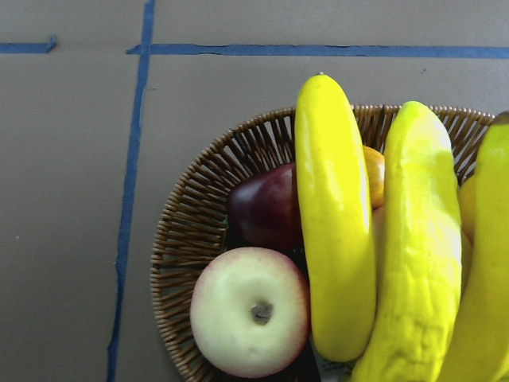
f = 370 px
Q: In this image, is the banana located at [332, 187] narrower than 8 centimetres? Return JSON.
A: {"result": true}
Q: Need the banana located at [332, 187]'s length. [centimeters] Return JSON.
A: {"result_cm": 17.1}
